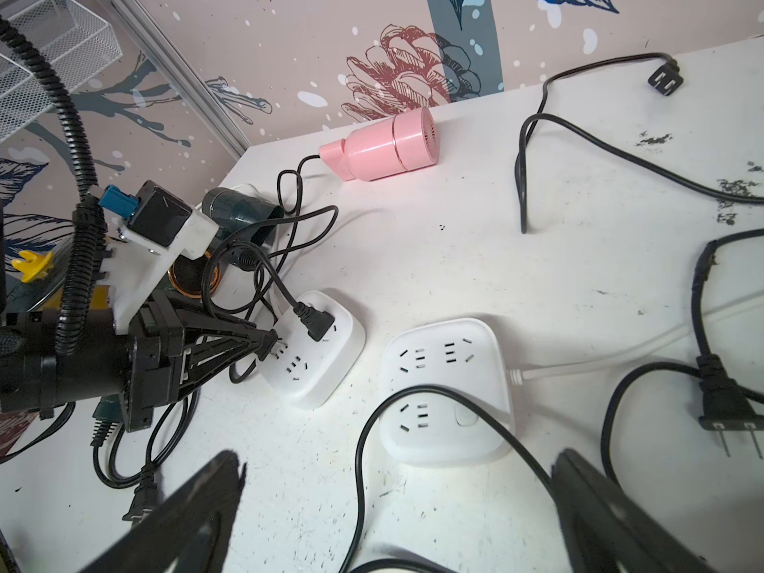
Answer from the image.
1. Getting the white power strip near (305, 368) to the black plug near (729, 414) means moving it which way on screen, right or left?
right
2. After the gripper moves 40 cm in its pointing direction, are the fingertips short of the point level with the white power strip? Return a boolean.
false
3. In camera depth, does carrying the white power strip to the black plug take it farther from the lens or closer to the lens?
closer
